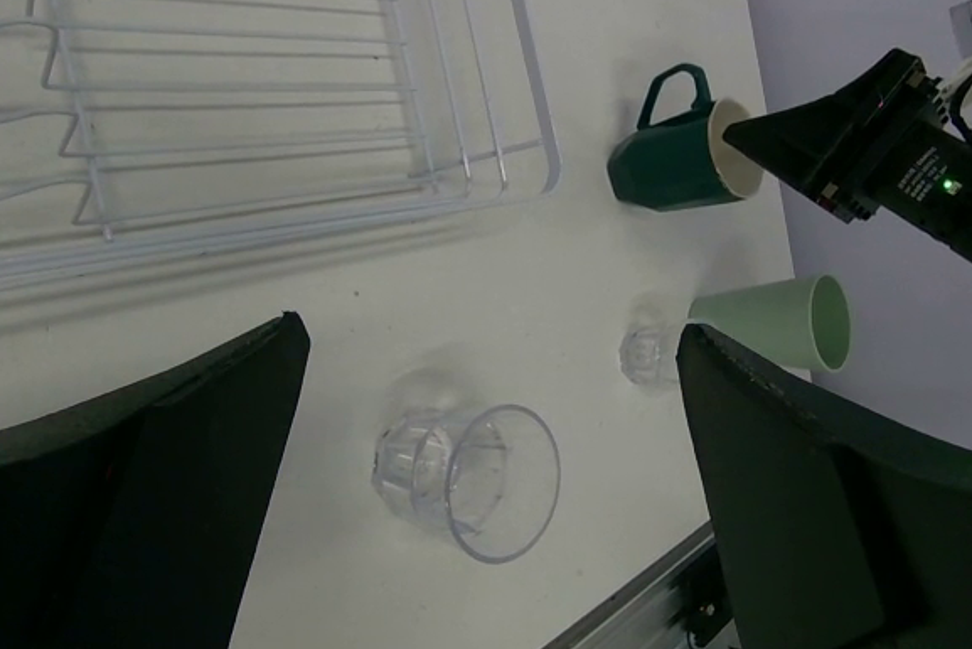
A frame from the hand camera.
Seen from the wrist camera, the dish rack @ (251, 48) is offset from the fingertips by 6 in to the left.
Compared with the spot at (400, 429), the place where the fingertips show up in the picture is higher.
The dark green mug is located 16 in from the end effector's fingertips.
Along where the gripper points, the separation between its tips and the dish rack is 10 in.
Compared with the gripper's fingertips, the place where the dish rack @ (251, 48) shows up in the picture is higher.
